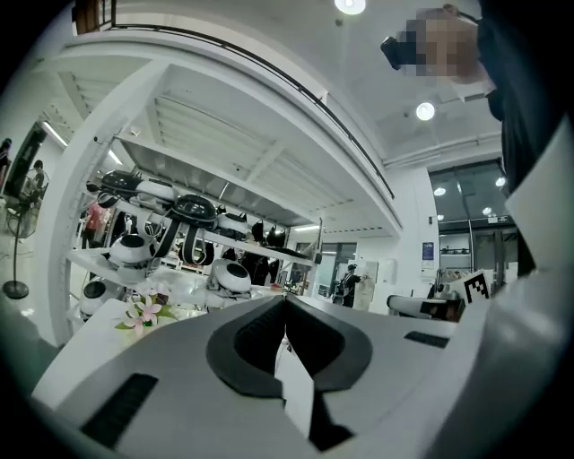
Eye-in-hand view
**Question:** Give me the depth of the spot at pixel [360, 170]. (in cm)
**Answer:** 175.8 centimeters

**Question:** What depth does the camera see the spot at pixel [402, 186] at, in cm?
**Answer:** 323.7 centimeters

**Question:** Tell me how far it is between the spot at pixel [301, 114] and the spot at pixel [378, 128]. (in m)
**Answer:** 3.449 meters

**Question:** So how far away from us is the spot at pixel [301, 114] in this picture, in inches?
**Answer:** 46.2 inches

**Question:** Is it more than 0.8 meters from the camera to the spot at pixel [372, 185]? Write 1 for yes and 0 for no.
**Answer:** 1

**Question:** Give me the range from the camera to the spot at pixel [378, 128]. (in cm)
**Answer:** 285.4 centimeters

